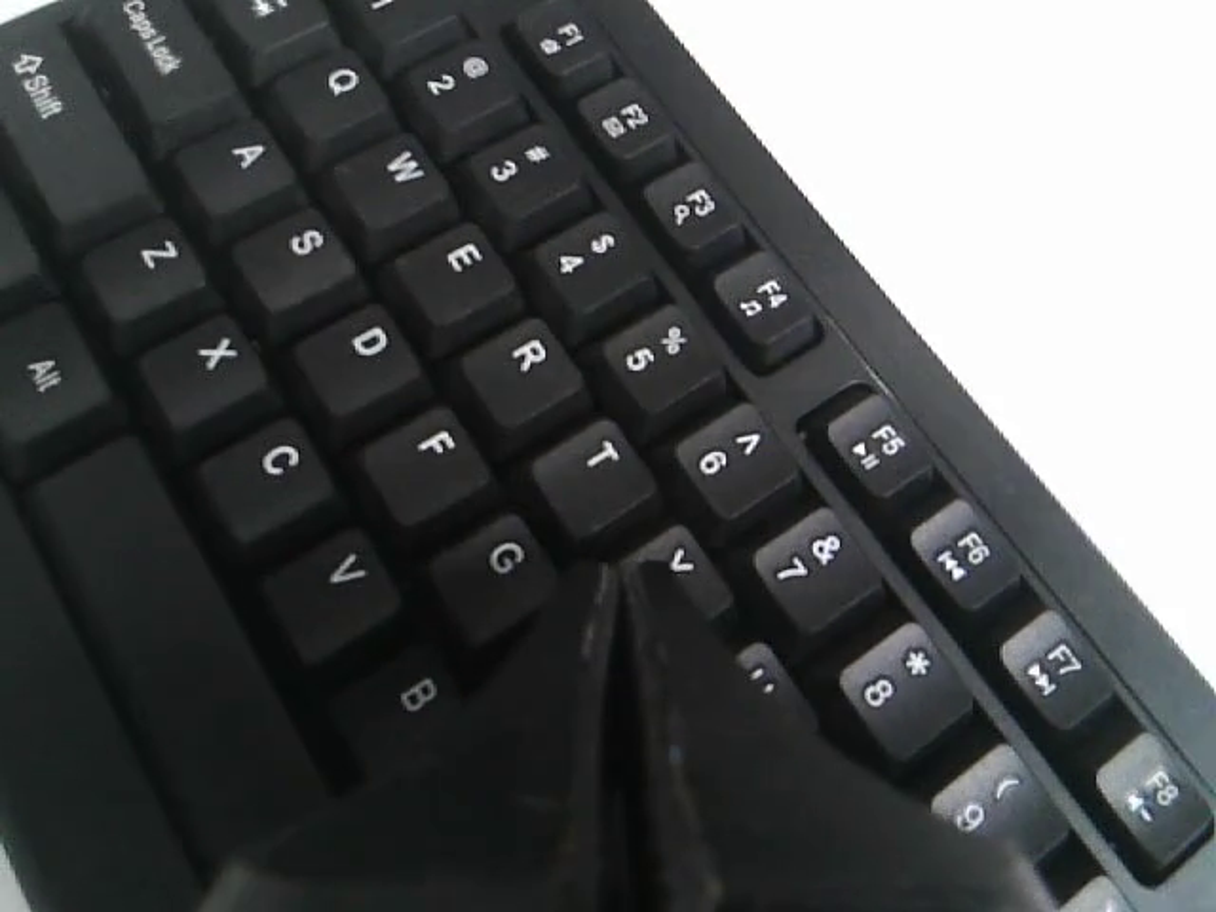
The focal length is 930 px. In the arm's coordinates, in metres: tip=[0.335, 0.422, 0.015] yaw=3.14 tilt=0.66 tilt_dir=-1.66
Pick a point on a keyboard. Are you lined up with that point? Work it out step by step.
Keyboard: at (411, 308)
Where the gripper would land if it went straight down: (616, 681)
Gap right in the picture ~ -0.031 m
Gap up in the picture ~ 0.053 m
Picture right, in the arm's axes = (cos(yaw), sin(yaw)) = (cos(3.14), sin(3.14)) = (-1.000, 0.002)
Picture up, in the arm's axes = (-sin(yaw), cos(yaw)) = (-0.002, -1.000)
Move = gap right * picture right + gap up * picture up = -0.031 * (-1.000, 0.002) + 0.053 * (-0.002, -1.000) = (0.031, -0.053) m
Target = tip + move = (0.335, 0.422) + (0.031, -0.053) = (0.366, 0.369) m
Distance to move = sqrt(0.031**2 + (-0.053)**2) = 0.061 m
Lined up (within 0.02 m)? 0.061 >= 0.02, so no
